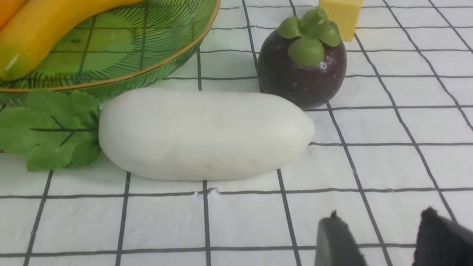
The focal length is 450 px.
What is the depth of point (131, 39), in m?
0.409
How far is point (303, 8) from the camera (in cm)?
45.9
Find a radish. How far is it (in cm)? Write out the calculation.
Location: (176, 134)
Endpoints: (147, 177), (152, 87)
Apparent size = √((152 - 147)² + (177 - 87)²) = 90 px
Real size ≈ 5.5 cm
Depth = focal length × real size / apparent size = 450 × 5.5 / 90 = 27.5 cm
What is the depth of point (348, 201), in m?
0.275
